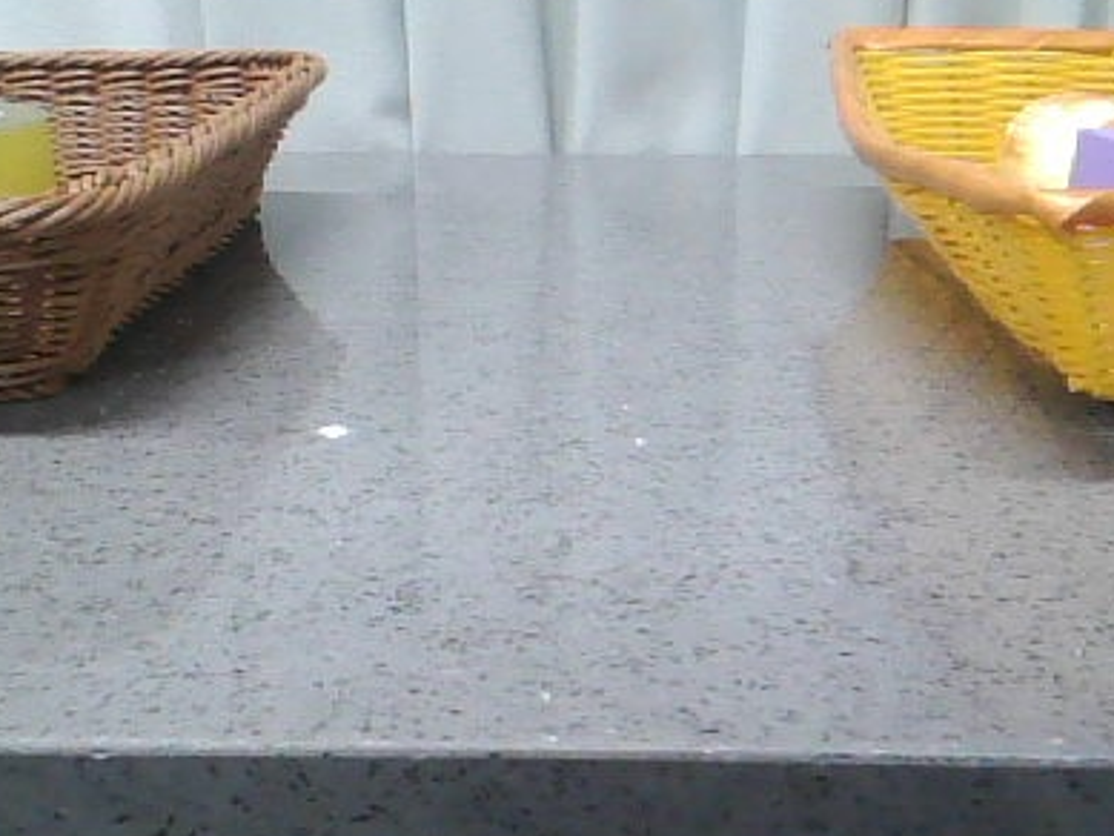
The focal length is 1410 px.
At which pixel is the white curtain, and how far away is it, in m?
(442, 10), 0.798 m
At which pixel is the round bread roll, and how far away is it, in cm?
(1040, 141), 58.7 cm
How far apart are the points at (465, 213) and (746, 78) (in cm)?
18.4
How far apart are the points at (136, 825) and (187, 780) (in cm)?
1.5
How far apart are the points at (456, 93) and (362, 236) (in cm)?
10.4
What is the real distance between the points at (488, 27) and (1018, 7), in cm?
30.7
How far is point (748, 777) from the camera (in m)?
0.251
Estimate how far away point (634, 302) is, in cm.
86.6
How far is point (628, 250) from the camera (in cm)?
85.6
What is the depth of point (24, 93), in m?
0.671
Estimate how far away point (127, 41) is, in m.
0.837
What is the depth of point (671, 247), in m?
0.866
